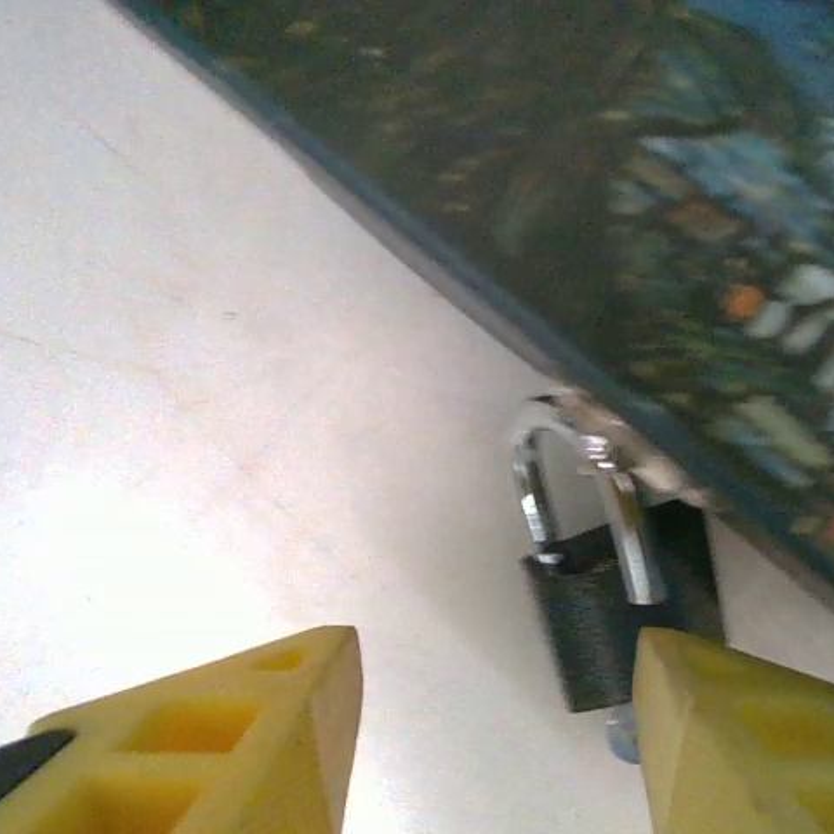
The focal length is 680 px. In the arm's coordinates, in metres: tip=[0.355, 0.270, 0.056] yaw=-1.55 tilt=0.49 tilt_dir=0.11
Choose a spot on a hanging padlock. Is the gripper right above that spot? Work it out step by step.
Hanging padlock: at (607, 635)
Going straight down, the gripper lands at: (507, 597)
Gap right in the picture ≈ 0.017 m
Gap up in the picture ≈ 0.000 m
Picture right, in the arm's axes = (cos(yaw), sin(yaw)) = (cos(-1.55), sin(-1.55)) = (0.021, -1.000)
Picture up, in the arm's axes = (-sin(yaw), cos(yaw)) = (1.000, 0.021)
Move = gap right · picture right + gap up · picture up = 0.017 · (0.021, -1.000) + 0.000 · (1.000, 0.021) = (0.000, -0.017) m
Target = tip + move = (0.355, 0.270) + (0.000, -0.017) = (0.355, 0.253) m
Length of the move = √(0.000² + (-0.017)²) = 0.017 m
Lined up (within 0.02 m)? 0.017 < 0.02, so yes
